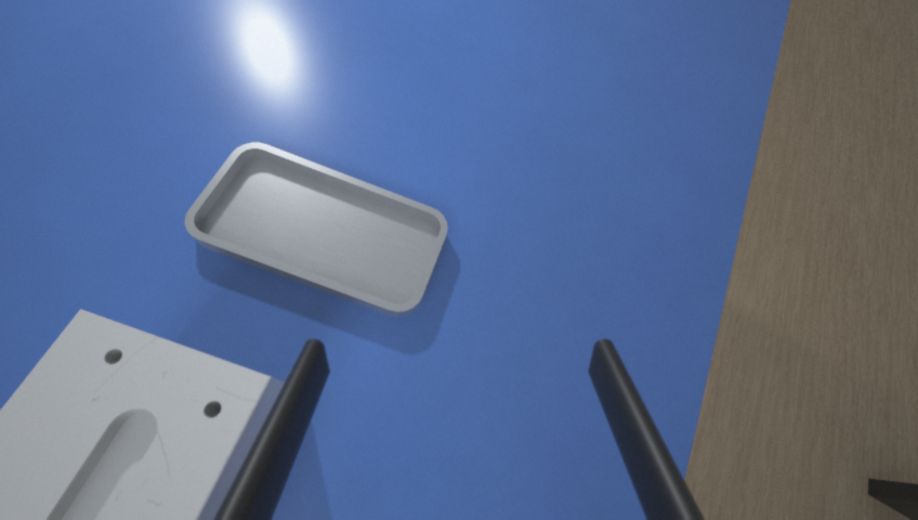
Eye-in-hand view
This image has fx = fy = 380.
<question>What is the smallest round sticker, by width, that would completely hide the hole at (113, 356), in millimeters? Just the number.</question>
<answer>5</answer>
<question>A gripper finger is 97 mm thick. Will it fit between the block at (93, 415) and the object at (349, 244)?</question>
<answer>Nope.</answer>
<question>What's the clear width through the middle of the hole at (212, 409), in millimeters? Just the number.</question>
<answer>5</answer>
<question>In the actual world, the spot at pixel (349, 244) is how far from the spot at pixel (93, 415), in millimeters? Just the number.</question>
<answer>129</answer>
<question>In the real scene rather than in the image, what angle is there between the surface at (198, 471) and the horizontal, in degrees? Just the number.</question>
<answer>0</answer>
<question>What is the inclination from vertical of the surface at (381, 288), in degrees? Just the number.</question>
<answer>90</answer>
